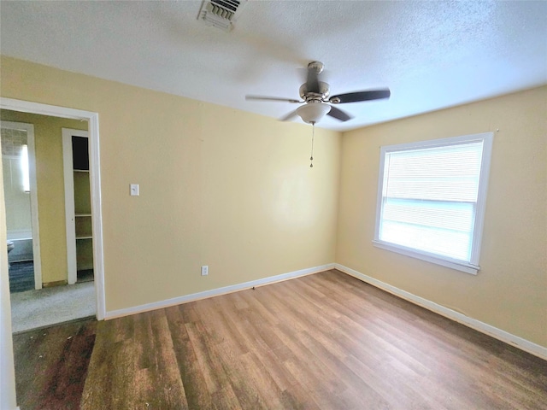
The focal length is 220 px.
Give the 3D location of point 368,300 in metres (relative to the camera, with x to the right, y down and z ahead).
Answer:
(1.28, 1.28, 2.97)

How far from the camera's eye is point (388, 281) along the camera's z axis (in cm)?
328

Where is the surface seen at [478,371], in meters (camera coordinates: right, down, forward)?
(1.71, 1.38, 1.84)

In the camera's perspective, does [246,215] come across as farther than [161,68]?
Yes

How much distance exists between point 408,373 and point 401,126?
2879 millimetres

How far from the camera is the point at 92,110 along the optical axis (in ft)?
7.09

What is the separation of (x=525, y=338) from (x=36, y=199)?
5.67m

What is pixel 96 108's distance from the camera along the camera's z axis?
2176 mm

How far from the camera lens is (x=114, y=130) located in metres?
2.27

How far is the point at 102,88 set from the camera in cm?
219

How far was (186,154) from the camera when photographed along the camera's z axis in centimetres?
264

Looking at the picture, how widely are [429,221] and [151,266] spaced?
3.46 metres

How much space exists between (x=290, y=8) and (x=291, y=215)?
266 centimetres

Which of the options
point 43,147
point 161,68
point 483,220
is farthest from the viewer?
point 43,147

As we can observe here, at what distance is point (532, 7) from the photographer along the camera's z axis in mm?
1194

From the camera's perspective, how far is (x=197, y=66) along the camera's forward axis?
1.89 m

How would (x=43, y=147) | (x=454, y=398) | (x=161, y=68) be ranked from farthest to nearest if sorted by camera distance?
1. (x=43, y=147)
2. (x=161, y=68)
3. (x=454, y=398)

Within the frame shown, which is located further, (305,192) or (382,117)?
(305,192)

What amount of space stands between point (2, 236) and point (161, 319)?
1.62 meters

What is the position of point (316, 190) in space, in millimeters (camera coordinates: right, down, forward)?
(746, -258, 3814)

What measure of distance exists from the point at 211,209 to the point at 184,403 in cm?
190

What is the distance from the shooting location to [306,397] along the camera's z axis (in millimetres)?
1557

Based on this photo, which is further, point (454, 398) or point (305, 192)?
point (305, 192)
